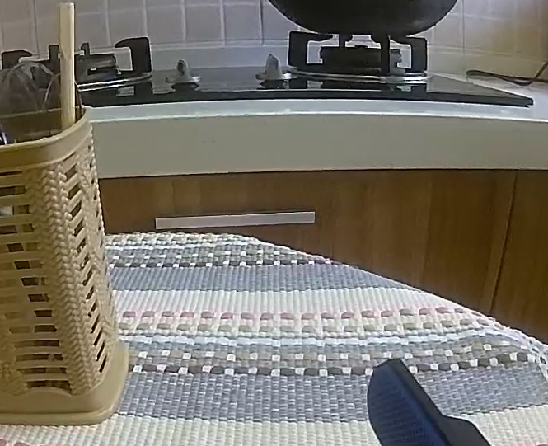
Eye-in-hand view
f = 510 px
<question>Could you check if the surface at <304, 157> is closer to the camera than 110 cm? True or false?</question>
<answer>true</answer>
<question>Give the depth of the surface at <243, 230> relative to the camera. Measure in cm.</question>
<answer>46.2 cm from the camera.</answer>
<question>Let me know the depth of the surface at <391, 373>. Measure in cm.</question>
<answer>The depth is 10.5 cm.</answer>
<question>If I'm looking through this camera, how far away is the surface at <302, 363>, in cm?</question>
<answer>The depth is 28.3 cm.</answer>
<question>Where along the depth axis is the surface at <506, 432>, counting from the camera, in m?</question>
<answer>The surface at <506, 432> sits about 0.226 m away.</answer>
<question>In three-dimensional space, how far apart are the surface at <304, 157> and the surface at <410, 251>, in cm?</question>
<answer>~16.0 cm</answer>
